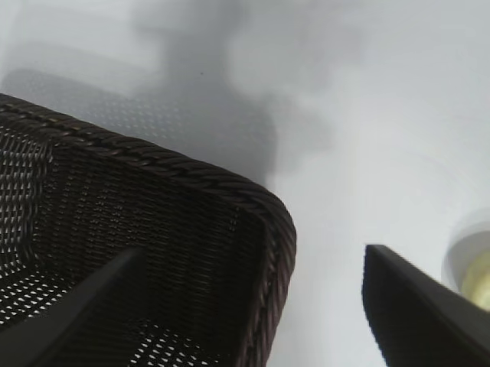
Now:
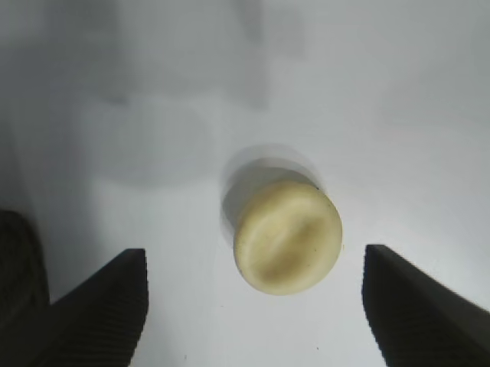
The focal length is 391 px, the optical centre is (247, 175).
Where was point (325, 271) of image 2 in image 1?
out of view
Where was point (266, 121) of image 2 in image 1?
out of view
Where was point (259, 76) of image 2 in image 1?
out of view
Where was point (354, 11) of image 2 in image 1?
out of view
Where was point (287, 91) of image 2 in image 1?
out of view
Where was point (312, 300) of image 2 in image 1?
out of view
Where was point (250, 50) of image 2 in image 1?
out of view
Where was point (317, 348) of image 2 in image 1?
out of view
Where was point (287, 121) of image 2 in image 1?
out of view
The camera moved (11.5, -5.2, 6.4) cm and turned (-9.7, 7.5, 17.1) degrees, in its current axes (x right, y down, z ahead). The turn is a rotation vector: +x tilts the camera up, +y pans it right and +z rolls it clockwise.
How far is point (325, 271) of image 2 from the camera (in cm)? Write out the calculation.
In image 1: out of view, so can't triangulate
Depth ≈ 21.5 cm
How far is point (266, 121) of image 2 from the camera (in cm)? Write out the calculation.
In image 1: out of view, so can't triangulate
Depth ≈ 23.0 cm
